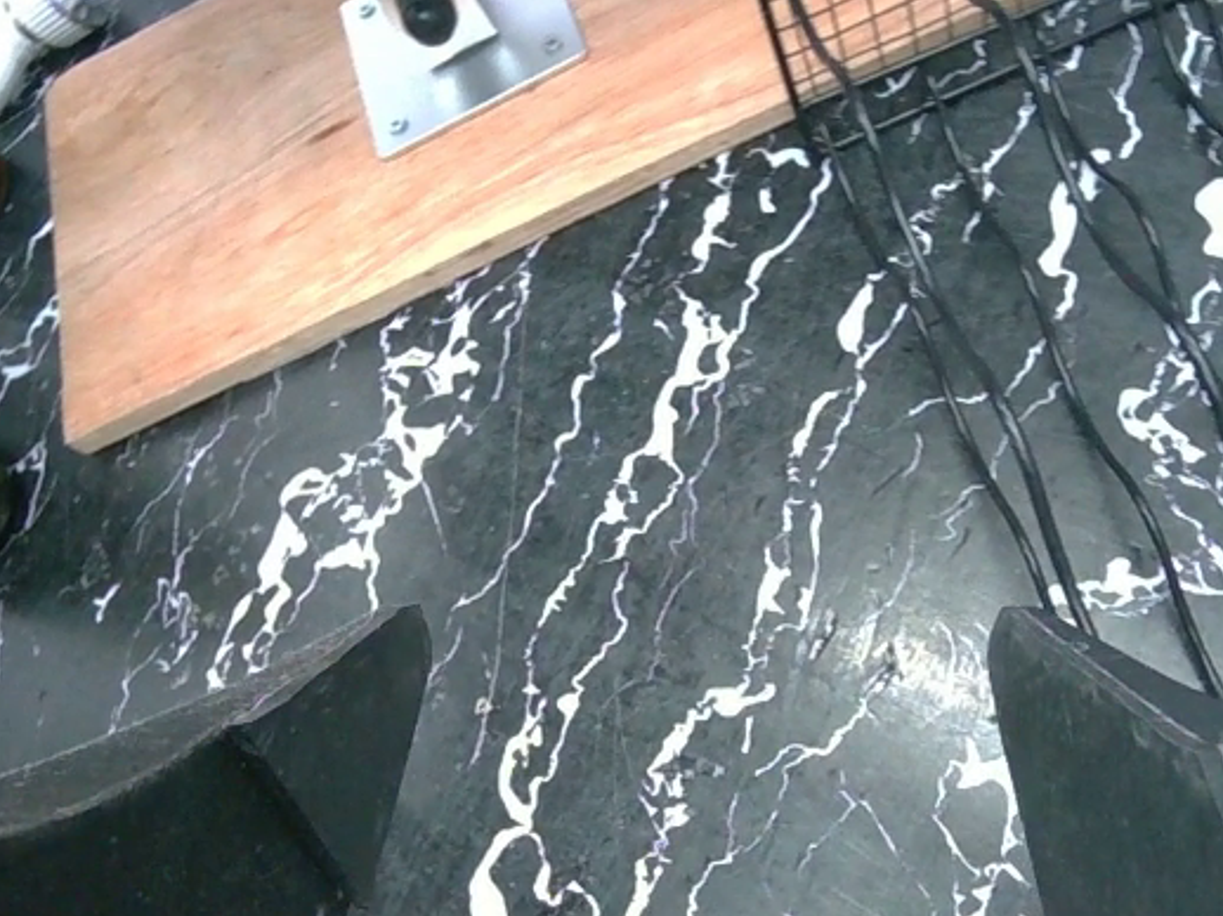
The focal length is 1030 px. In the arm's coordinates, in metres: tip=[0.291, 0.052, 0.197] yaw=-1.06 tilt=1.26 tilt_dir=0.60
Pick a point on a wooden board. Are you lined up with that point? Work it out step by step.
Wooden board: at (249, 234)
Going straight down, the gripper lands at: (868, 765)
Offset right in the image ≈ -0.253 m
Offset up in the image ≈ 0.231 m
Image right, in the arm's axes = (cos(yaw), sin(yaw)) = (cos(-1.06), sin(-1.06)) = (0.489, -0.872)
Image up, in the arm's axes = (-sin(yaw), cos(yaw)) = (0.872, 0.489)
Move = offset right × image right + offset up × image up = -0.253 × (0.489, -0.872) + 0.231 × (0.872, 0.489) = (0.078, 0.334) m
Goal = tip + move = (0.291, 0.052) + (0.078, 0.334) = (0.369, 0.386) m
Length of the move = √(0.078² + 0.334²) = 0.343 m
Lined up (within 0.02 m)? 0.343 ≥ 0.02, so no
